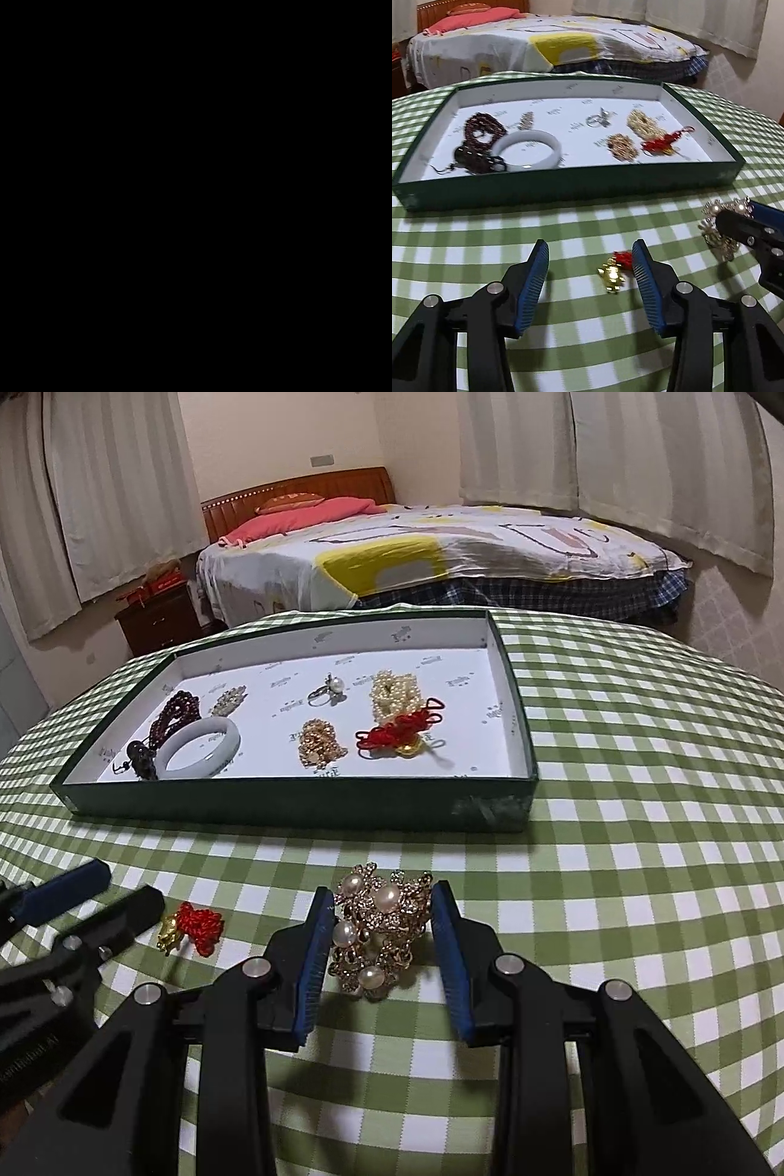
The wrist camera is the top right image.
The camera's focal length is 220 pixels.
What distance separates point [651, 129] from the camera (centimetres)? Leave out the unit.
24.8
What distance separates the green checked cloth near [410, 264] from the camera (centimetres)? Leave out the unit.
12.3
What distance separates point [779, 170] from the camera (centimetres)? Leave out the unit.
25.5
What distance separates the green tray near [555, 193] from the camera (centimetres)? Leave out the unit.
16.9
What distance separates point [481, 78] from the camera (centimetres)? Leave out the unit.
38.7
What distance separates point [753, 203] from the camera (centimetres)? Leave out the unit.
14.6
